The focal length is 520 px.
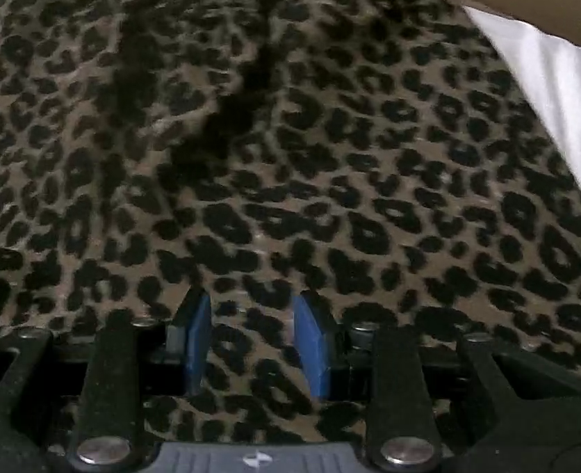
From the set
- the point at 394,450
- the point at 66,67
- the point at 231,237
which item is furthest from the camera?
the point at 66,67

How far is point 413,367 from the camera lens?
80mm

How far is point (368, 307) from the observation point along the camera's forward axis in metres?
0.279

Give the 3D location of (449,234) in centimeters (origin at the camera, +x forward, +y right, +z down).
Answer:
(29.6, 9.3, 0.0)

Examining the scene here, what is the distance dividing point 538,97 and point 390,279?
0.188m

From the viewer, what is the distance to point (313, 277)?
285 mm

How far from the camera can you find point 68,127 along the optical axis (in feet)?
1.000

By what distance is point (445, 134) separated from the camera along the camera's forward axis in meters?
0.324

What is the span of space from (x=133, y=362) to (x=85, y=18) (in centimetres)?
37.6

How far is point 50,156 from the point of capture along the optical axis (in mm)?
300

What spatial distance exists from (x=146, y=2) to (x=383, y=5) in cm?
18.1

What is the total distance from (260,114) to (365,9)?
0.365ft

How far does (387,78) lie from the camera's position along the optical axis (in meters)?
0.349

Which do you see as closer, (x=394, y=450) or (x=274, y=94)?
(x=394, y=450)

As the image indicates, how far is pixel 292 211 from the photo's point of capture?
12.10 inches

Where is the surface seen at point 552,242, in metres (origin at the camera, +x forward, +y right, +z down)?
(0.284, 0.158, 0.007)

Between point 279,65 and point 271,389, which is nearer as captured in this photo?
point 271,389

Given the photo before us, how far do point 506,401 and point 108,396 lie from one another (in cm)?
5.7

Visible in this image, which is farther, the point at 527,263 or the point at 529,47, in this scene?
the point at 529,47

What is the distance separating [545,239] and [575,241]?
20 mm

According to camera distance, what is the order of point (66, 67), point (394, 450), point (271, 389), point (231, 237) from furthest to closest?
1. point (66, 67)
2. point (231, 237)
3. point (271, 389)
4. point (394, 450)

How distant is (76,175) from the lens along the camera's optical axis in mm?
296

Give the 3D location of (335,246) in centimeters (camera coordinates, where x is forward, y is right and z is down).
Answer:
(29.4, 2.5, 0.6)
